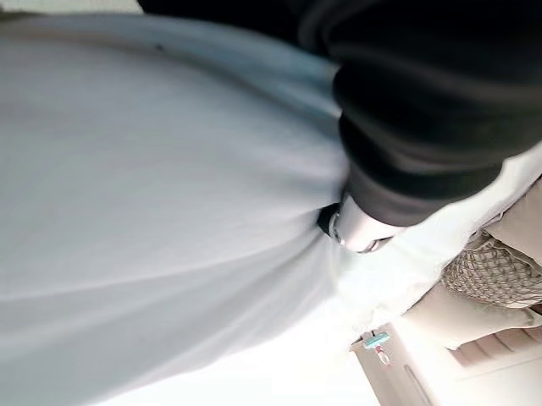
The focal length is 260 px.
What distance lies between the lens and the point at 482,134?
0.117 metres

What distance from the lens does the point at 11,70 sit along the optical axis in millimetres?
115

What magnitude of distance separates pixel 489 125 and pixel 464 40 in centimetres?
4.0

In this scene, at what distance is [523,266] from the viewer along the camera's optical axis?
2.398 feet

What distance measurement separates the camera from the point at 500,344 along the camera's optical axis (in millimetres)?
1036

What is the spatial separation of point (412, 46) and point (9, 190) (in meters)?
0.197

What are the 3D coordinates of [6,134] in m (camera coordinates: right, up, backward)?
(-0.127, 0.039, -0.124)

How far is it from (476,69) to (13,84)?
192 millimetres

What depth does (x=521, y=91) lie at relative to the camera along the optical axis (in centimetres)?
9.6

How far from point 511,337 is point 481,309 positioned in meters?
0.213

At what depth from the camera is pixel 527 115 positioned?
106 millimetres

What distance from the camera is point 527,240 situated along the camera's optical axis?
676 mm

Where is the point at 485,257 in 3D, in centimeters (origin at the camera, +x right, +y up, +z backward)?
(60.5, -11.5, -76.9)

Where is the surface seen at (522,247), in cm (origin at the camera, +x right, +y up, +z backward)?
(64.6, -7.8, -69.7)

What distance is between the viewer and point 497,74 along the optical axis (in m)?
0.094

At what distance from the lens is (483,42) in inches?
3.52
